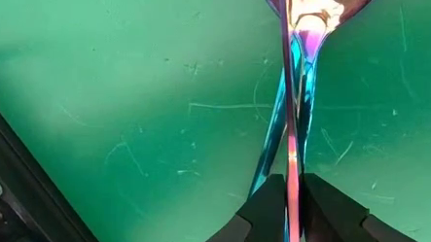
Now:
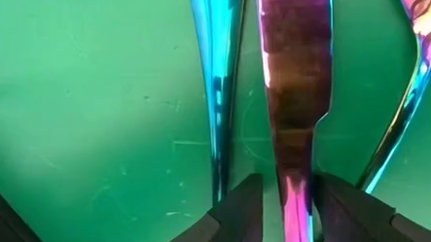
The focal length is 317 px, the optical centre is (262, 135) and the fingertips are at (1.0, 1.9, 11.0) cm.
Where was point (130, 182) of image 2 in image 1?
[146, 140]
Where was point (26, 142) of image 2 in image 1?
[52, 95]
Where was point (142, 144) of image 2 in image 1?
[160, 104]
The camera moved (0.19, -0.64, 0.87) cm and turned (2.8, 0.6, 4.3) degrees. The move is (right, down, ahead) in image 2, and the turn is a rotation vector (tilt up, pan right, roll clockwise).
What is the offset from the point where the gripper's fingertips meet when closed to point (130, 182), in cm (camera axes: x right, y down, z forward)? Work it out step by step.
Match in image 1: (146, 140)
Lens distortion: small
With the camera's turn undone = (146, 140) rotated by (-2.8, -0.6, -4.3) degrees = (143, 164)
Parallax in y = 164 − 182 = -18 px
Pixels from centre = 164 − 135 = 29 px
Depth = (focal length × move down − pixels from centre × move ahead) / parallax = (317 × (-0.64) − 29 × 0.87) / (-18) = (-202.88 − 25.23) / (-18) = -228.11 / (-18) = 12.7 cm
Right of the camera = (x − centre x) × depth / focal length = (130 − 262) × 12.7 / 317 = -5.3 cm
Down from the camera = (y − centre y) × depth / focal length = (182 − 135) × 12.7 / 317 = 1.9 cm
From the fingertips = (right, down, depth) − fingertips = (-5.3, 1.9, 12.7) − (1.0, 1.9, 11.0) = (-6.3, 0.0, 1.7) cm
Between the fingers? no
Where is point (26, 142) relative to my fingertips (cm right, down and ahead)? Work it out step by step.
Match in image 1: (52, 95)
Lens distortion: small
With the camera's turn undone = (52, 95) rotated by (-2.8, -0.6, -4.3) degrees = (46, 126)
Parallax in x = 46 − 26 = 20 px
Pixels from centre = 46 − 262 = -216 px
Depth = (focal length × move right − pixels from centre × move ahead) / parallax = (317 × 0.19 − (-216) × 0.87) / 20 = (60.23 − (-187.92)) / 20 = 248.15 / 20 = 12.4 cm
Right of the camera ≈ -9.4 cm
Down from the camera ≈ 0.3 cm
From the fingertips = (right, down, depth) − fingertips = (-9.4, 0.3, 12.4) − (1.0, 1.9, 11.0) = (-10.4, -1.6, 1.4) cm
Between the fingers? no
